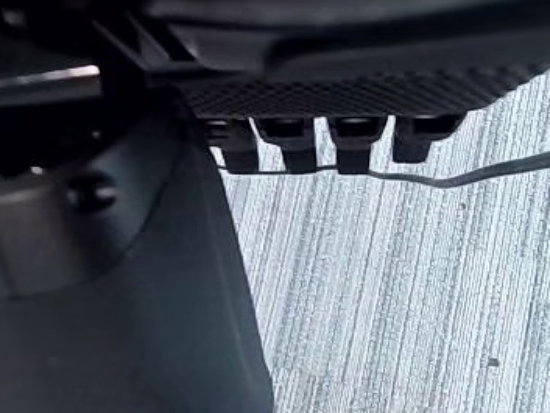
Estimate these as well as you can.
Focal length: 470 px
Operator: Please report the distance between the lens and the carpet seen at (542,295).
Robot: Around 53.9 centimetres.
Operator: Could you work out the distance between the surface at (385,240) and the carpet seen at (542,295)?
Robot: Around 20.1 centimetres.
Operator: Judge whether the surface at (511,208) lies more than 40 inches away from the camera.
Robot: No.
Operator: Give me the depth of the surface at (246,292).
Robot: Around 8.2 centimetres.
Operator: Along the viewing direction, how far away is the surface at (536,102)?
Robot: Around 60.4 centimetres.
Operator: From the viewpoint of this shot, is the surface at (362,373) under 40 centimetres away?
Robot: No.
